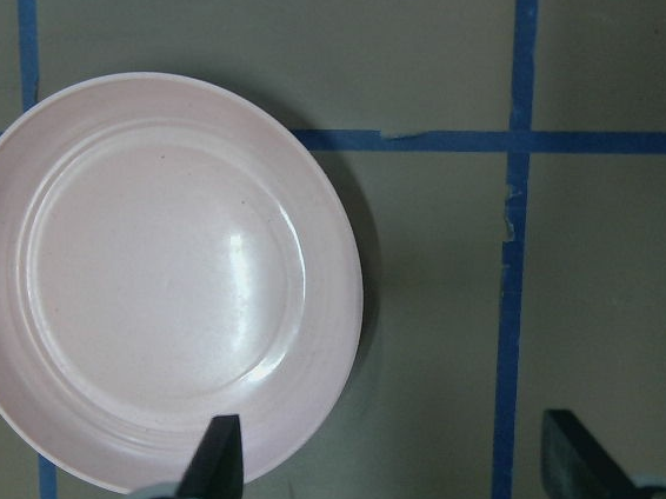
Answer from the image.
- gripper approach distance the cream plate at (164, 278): 5 in.
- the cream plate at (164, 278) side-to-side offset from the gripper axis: Left by 4 in.
